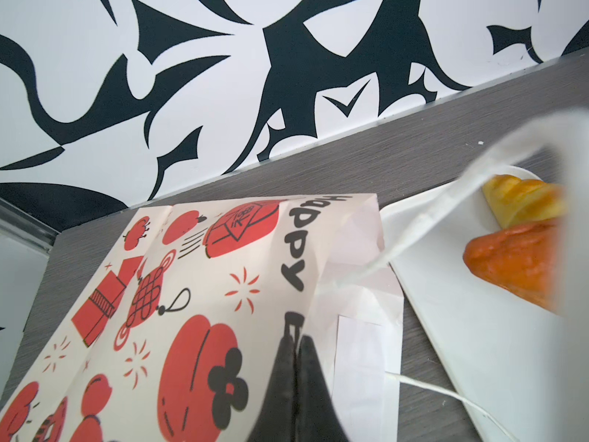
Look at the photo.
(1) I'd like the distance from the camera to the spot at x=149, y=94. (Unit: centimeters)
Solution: Close to 33.9 cm.
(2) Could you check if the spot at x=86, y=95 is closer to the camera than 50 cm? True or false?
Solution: True
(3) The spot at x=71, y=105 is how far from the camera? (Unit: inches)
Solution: 12.8 in, roughly.
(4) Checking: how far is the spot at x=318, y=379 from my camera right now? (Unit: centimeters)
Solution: Estimated at 7.3 cm.
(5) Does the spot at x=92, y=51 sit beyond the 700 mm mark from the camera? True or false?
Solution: False
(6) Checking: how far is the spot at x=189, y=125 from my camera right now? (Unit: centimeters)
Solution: 38.6 cm from the camera.
